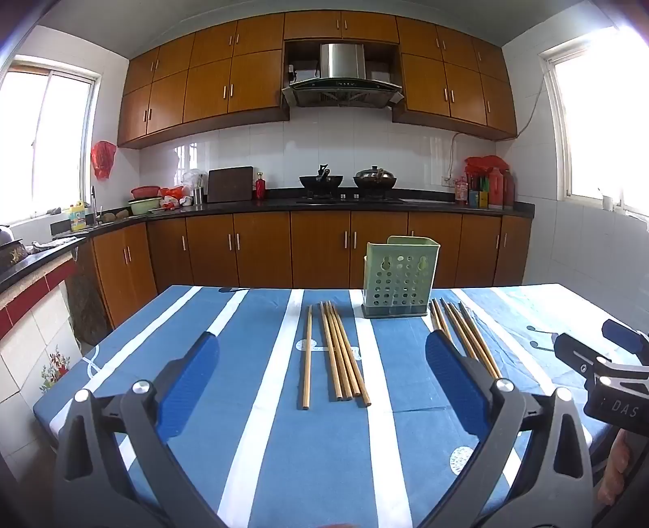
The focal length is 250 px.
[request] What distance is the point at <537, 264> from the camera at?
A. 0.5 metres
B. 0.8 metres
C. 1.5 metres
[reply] C
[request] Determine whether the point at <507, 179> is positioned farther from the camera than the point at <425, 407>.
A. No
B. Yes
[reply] B
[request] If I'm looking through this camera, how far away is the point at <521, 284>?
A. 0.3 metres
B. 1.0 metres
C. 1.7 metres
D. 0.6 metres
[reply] C
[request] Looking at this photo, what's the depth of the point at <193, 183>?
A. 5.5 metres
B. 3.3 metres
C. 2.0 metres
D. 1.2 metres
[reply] C
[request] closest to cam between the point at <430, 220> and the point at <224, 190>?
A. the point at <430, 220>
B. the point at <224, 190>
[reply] A
